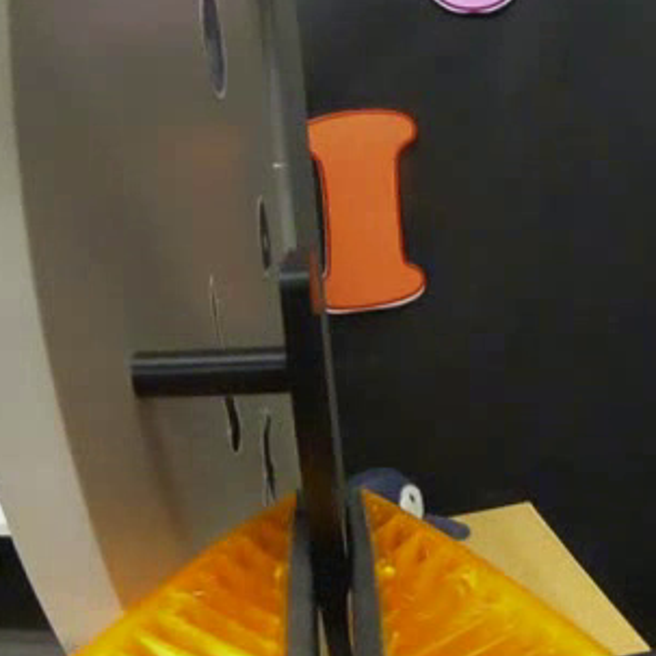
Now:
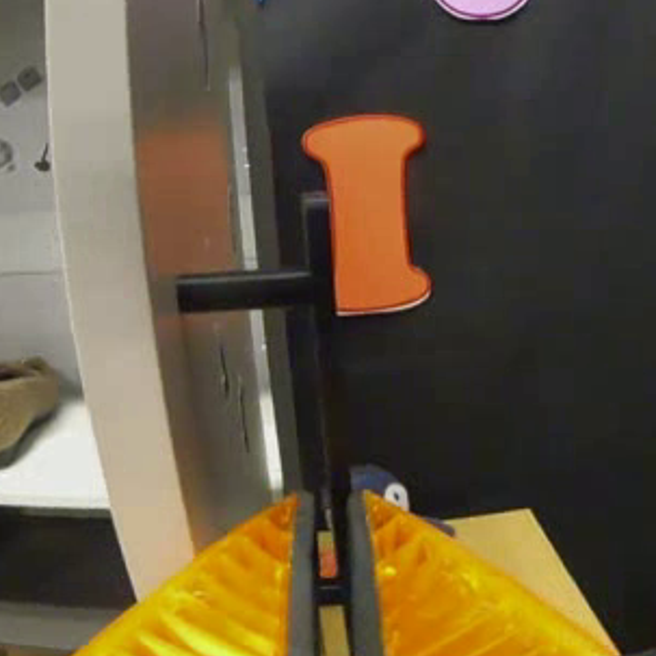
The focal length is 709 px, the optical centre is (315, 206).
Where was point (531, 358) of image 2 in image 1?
[527, 353]
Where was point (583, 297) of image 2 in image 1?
[577, 291]
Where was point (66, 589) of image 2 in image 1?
hidden
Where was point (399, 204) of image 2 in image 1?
[392, 199]
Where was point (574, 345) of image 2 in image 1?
[569, 338]
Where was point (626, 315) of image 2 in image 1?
[619, 307]
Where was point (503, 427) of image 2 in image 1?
[500, 423]
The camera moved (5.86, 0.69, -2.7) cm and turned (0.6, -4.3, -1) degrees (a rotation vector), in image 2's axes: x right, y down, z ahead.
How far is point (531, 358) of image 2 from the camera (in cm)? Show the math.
Same point in image 1: (527, 353)
Lens distortion: too large to triangulate
Depth ≈ 94.4 cm
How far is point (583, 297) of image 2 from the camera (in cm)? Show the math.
Same point in image 1: (577, 291)
Lens distortion: too large to triangulate
Depth ≈ 94.1 cm
